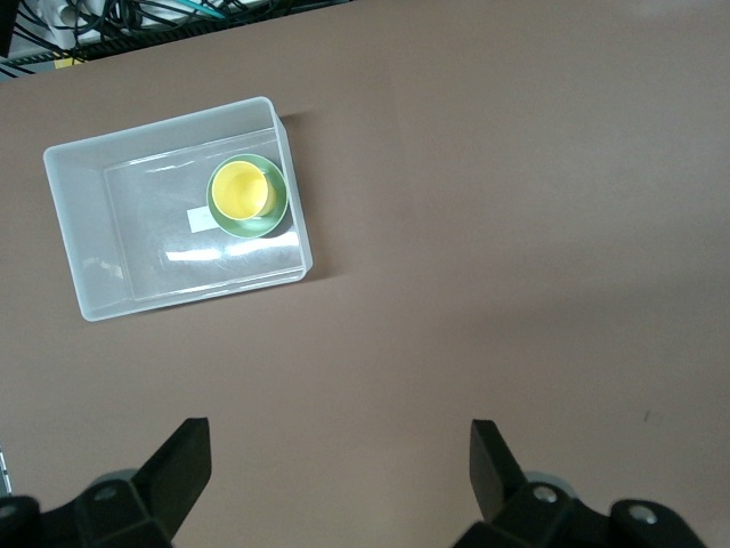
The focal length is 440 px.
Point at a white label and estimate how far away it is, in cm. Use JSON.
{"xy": [201, 222], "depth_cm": 68.5}
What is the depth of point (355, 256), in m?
0.670
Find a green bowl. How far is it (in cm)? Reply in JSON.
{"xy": [257, 227], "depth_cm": 63.2}
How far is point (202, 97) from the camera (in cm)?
67.1
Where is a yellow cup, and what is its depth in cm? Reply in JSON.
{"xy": [242, 191], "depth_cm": 60.8}
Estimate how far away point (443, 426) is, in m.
0.678
